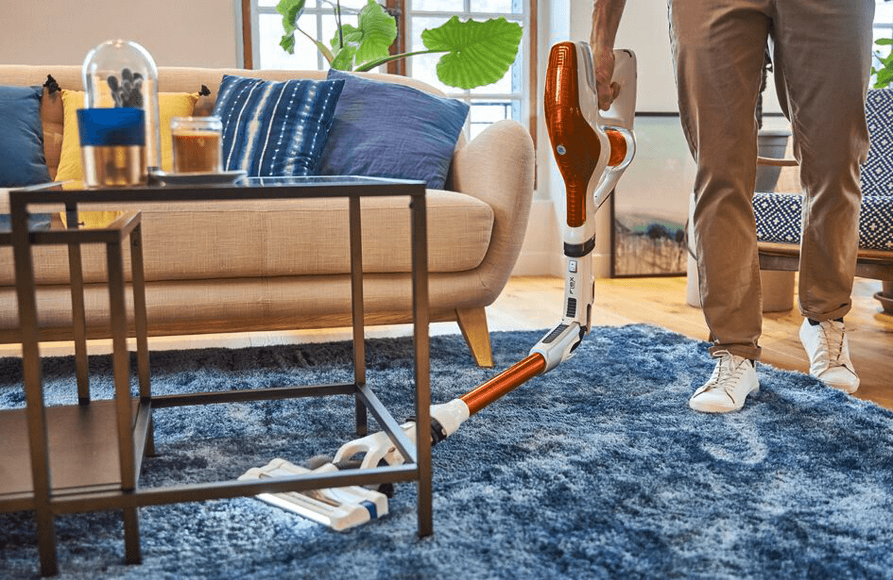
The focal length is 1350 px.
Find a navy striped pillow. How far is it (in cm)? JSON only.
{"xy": [275, 124], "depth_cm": 347.3}
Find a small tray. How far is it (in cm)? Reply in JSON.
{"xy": [199, 177], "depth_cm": 217.0}
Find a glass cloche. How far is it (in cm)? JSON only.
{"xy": [126, 87], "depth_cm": 222.6}
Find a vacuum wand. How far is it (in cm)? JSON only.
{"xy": [585, 188], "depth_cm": 278.4}
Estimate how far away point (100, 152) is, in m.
2.132
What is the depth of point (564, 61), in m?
2.720
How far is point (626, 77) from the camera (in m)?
2.907
